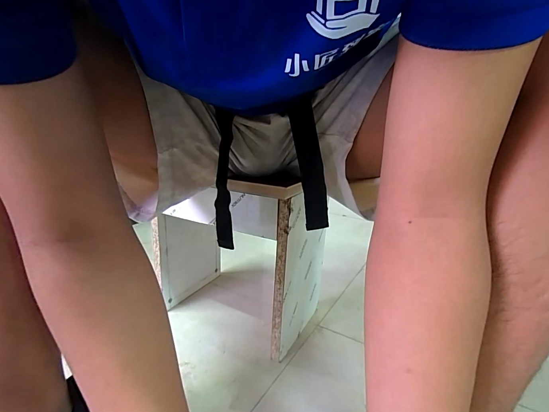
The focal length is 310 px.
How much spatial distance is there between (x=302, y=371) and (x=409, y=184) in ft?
1.418

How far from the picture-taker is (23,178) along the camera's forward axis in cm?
21.2

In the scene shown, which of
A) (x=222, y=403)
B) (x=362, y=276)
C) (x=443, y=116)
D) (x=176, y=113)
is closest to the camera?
(x=443, y=116)

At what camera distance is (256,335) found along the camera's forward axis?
0.622 meters

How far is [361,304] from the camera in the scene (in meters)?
0.736

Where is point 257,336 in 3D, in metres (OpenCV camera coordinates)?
(-0.034, 0.259, 0.618)

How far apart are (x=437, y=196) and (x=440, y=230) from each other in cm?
2.7

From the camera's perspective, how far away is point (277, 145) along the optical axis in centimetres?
46.4

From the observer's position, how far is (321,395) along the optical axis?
0.499 m

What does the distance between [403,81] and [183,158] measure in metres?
0.293

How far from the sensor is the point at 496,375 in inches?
10.49

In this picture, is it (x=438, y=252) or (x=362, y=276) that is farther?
(x=362, y=276)

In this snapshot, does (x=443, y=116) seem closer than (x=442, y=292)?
Yes

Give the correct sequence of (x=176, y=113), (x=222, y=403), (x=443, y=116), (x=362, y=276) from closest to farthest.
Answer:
(x=443, y=116)
(x=176, y=113)
(x=222, y=403)
(x=362, y=276)

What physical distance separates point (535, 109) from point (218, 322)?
605mm

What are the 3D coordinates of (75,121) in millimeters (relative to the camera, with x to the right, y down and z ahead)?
(-143, -61, 225)

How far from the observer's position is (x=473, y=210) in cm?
23.6

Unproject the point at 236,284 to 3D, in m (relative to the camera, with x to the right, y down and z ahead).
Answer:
(-0.098, 0.203, 0.813)

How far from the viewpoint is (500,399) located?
0.270 metres

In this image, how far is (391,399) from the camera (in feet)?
0.760

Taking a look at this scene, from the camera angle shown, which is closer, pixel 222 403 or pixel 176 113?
pixel 176 113

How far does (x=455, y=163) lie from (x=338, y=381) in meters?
0.453

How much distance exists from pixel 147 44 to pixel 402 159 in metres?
0.199
